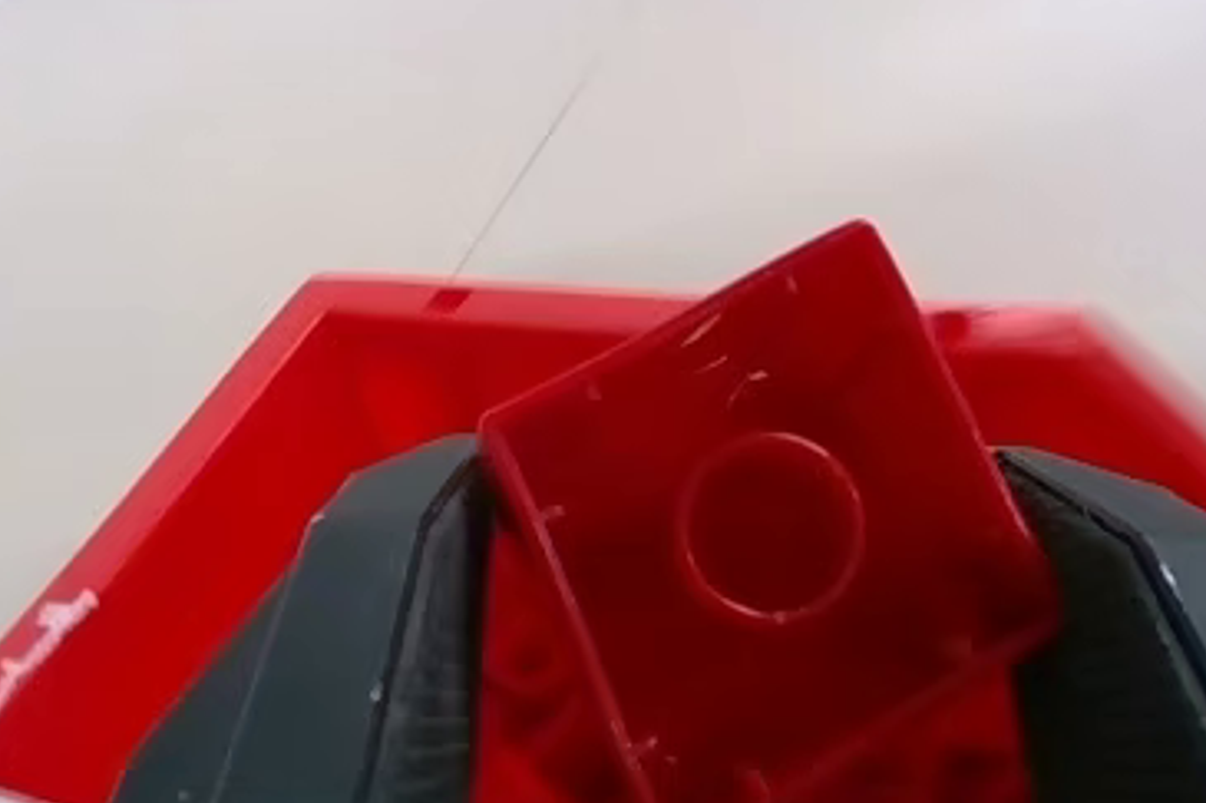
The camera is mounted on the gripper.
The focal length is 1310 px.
Question: Tell me how far into the scene the red block at pixel (x=768, y=517) sits, measured from the camera.
Answer: 93mm.

Question: Does the red block at pixel (x=768, y=517) surpass 80mm in width? Yes or no?
Answer: No.

